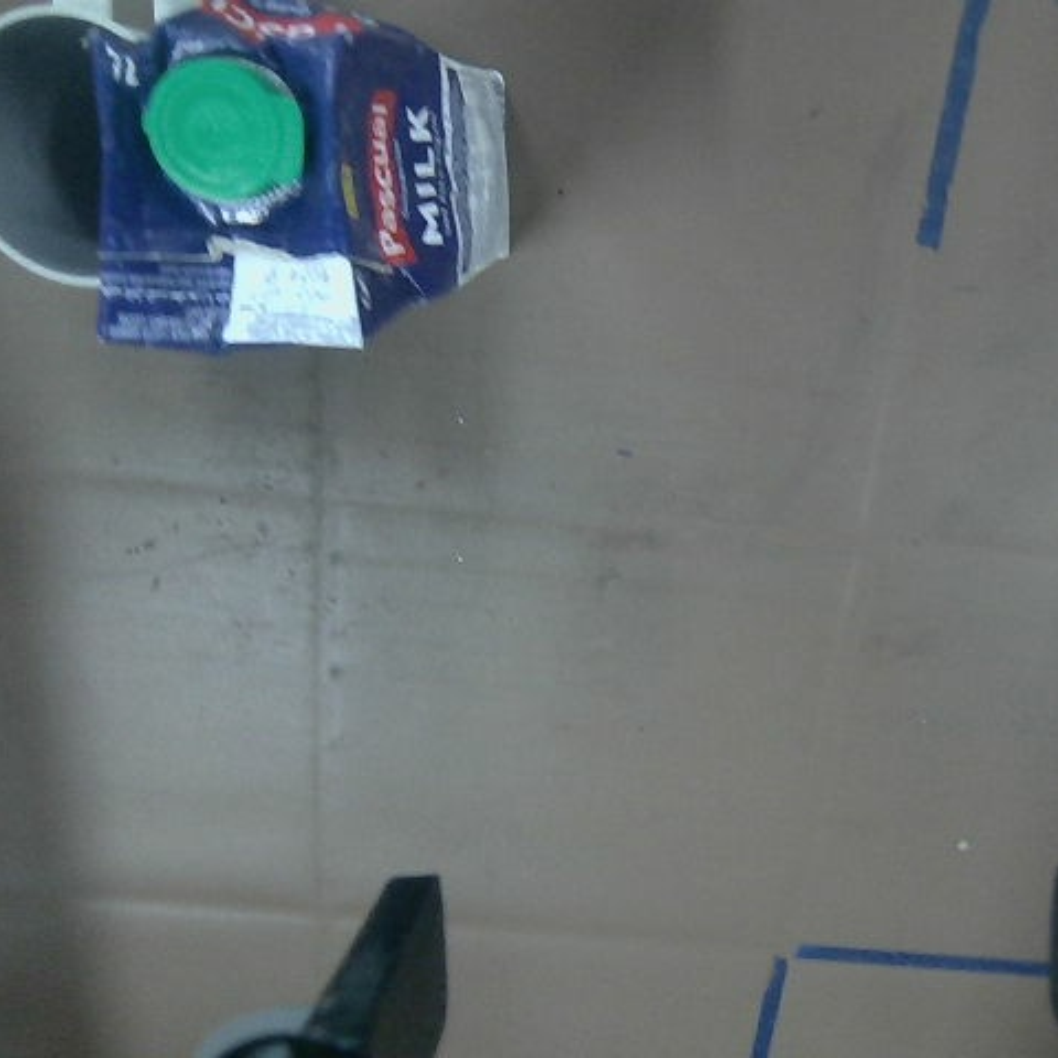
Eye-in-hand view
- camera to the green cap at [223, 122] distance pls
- 0.223 meters
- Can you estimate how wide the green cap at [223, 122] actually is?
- 0.034 meters
